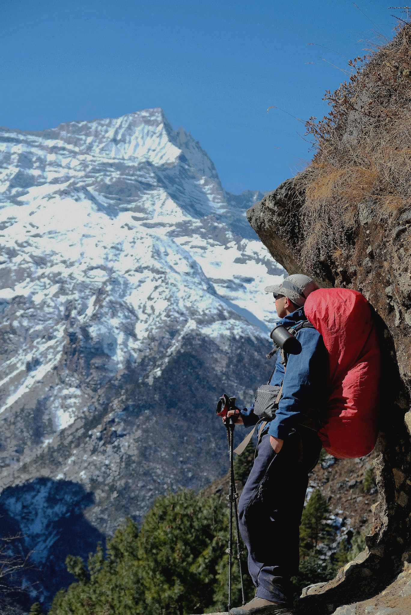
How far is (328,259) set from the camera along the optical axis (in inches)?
209

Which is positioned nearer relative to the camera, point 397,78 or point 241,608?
point 241,608

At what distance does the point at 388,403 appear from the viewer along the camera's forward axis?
421 cm

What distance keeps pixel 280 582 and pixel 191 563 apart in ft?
30.7

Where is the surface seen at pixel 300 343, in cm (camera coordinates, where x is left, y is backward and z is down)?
(-75, -402, 28)

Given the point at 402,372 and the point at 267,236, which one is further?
the point at 267,236

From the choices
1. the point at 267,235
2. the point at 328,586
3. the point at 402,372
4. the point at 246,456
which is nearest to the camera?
the point at 402,372

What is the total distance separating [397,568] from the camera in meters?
4.07

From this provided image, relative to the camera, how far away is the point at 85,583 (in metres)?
21.8

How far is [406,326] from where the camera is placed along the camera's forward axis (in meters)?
3.93

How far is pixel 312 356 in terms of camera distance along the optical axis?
3.89 m

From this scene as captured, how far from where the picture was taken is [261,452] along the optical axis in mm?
4207

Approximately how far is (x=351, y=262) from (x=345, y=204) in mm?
562

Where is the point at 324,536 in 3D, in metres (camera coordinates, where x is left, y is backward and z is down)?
(-5.45, -23.38, 10.54)

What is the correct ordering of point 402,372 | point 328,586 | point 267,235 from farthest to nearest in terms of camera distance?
point 267,235, point 328,586, point 402,372

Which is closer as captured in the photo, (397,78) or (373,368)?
(373,368)

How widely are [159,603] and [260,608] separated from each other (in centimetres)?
977

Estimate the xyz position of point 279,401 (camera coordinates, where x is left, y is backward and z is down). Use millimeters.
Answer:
(-570, -3914, 727)

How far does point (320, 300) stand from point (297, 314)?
322 millimetres

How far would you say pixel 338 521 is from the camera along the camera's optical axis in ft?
80.3

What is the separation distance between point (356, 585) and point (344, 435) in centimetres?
139

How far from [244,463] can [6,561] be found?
21.6 meters

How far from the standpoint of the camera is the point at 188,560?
493 inches
